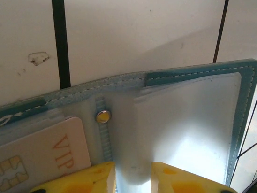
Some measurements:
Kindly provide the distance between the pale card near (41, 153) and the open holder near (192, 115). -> 7.1 centimetres
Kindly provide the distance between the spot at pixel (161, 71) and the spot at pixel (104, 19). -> 3.4 centimetres
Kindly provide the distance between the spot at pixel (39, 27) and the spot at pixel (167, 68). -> 6.3 centimetres
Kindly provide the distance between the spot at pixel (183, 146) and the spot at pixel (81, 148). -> 5.4 centimetres
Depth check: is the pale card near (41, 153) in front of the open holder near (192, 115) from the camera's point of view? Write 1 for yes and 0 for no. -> 1
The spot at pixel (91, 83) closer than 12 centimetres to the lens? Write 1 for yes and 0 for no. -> 1
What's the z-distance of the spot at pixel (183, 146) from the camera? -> 9.8 centimetres
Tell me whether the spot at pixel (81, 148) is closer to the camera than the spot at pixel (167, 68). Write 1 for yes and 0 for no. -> 1
